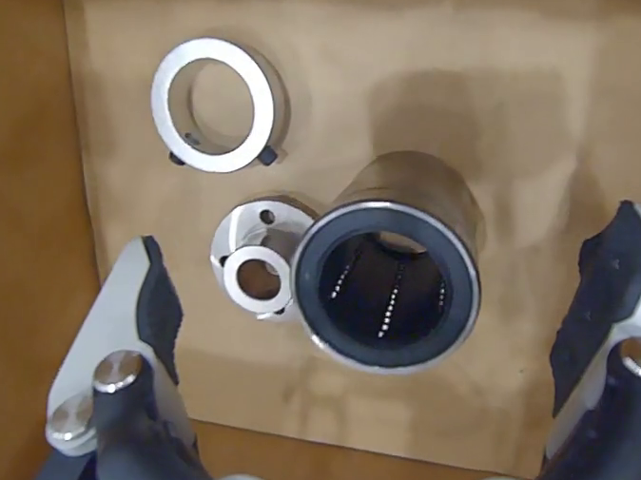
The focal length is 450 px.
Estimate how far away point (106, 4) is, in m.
0.175
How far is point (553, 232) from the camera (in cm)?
17.3
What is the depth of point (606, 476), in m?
0.062
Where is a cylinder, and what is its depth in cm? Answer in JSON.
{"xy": [384, 269], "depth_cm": 16.9}
